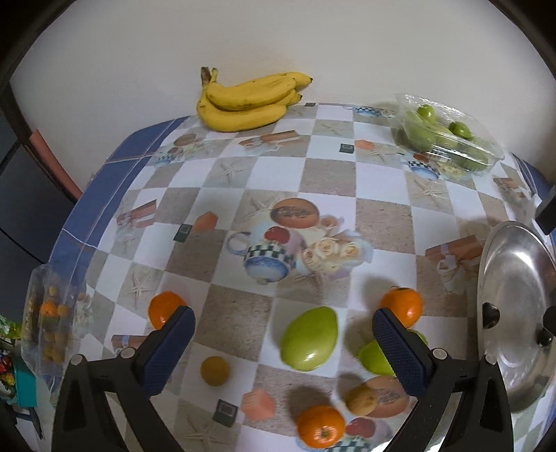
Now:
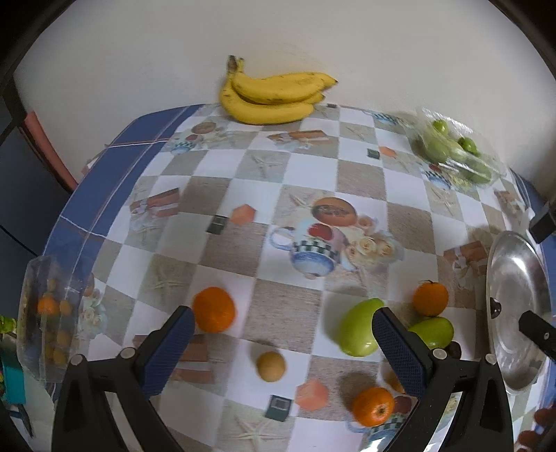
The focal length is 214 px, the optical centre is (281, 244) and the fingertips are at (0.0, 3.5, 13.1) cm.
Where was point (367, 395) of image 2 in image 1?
[310, 414]
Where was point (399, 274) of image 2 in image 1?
[365, 279]
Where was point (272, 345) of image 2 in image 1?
[220, 350]
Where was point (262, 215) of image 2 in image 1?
[223, 222]
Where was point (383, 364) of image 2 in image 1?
[340, 380]
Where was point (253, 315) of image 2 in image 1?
[206, 320]
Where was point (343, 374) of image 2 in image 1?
[292, 387]
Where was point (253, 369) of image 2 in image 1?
[200, 372]
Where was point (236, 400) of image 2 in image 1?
[188, 400]
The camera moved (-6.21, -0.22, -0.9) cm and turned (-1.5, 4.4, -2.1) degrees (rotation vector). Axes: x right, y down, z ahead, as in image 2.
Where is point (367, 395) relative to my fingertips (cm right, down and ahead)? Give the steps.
Same point in image 1: (310, 414)
Lens distortion: too large to triangulate
Depth ≈ 12.8 cm
Right of the camera ≈ 6.7 cm
Down from the camera ≈ 11.8 cm
Offset = (right, down, depth) - fingertips = (6.7, 11.8, 12.8) - (0.0, 3.5, 13.1) = (6.7, 8.3, -0.3) cm
Between the fingers? no
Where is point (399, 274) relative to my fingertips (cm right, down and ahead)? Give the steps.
Same point in image 1: (365, 279)
Lens distortion: too large to triangulate
Depth ≈ 19.8 cm
Right of the camera ≈ 12.3 cm
Down from the camera ≈ 3.1 cm
Offset = (right, down, depth) - fingertips = (12.3, 3.1, 19.8) - (0.0, 3.5, 13.1) = (12.3, -0.4, 6.7) cm
Between the fingers? no
